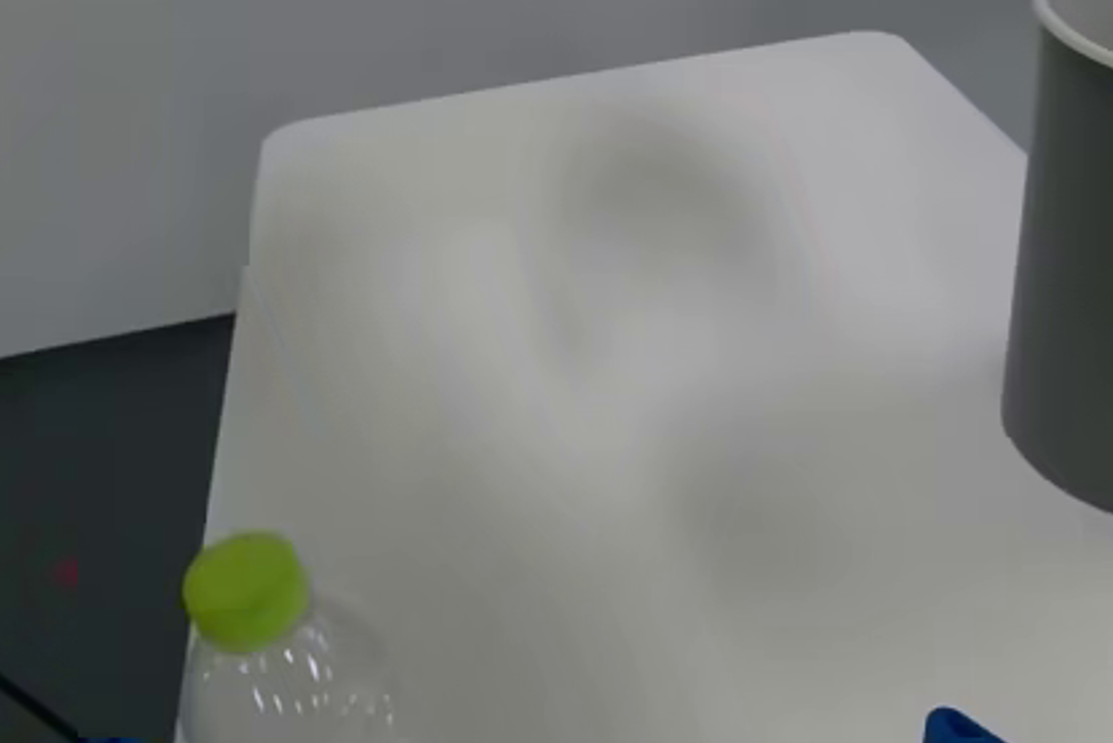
(1) Scanning this image right to left, as in Arabic, would you reach the lime-green cap seen at (242, 588) after or before the centre?
Solution: After
(2) Suppose I mirror this picture across its horizontal axis. Would the lime-green cap seen at (242, 588) then appear on the left or right?
Solution: Left
